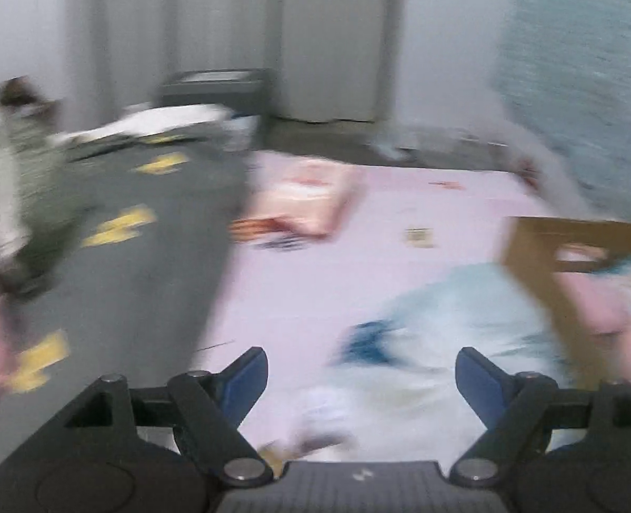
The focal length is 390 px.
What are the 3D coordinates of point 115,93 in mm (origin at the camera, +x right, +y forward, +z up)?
(-1450, 2351, 1141)

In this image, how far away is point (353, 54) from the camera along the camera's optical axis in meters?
2.15

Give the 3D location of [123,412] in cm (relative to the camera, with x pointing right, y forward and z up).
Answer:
(-4.4, 7.6, -3.4)

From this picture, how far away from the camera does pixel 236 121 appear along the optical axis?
760mm

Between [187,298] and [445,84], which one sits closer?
[187,298]

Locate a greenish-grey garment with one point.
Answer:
(16, 187)

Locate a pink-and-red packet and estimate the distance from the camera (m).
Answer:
[304,197], 0.570 m

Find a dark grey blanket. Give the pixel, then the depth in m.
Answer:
(147,240), 0.429 m

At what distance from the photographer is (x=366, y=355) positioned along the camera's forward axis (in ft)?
1.13

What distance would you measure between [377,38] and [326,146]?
0.76 metres

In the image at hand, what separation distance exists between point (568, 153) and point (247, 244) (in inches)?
56.20

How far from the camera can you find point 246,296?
46.7 cm

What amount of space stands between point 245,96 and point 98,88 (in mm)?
1426

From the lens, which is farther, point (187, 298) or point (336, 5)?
point (336, 5)

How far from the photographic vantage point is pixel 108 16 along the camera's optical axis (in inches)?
79.30

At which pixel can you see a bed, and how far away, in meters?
(410, 208), 0.649 meters

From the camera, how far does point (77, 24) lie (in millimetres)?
1890

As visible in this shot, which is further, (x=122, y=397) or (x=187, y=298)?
(x=187, y=298)

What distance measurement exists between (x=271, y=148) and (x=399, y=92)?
0.81m

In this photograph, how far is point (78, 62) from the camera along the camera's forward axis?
6.701 feet

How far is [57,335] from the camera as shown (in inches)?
12.53
